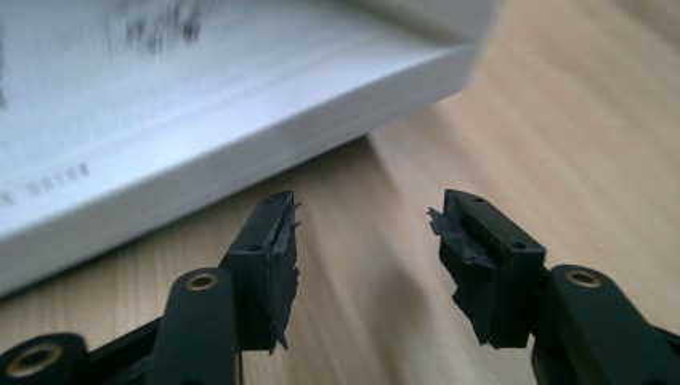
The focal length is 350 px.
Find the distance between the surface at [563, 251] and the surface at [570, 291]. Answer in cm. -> 8.1 cm
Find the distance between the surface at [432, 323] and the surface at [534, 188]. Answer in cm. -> 7.5 cm
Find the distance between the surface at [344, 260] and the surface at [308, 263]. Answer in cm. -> 1.2 cm
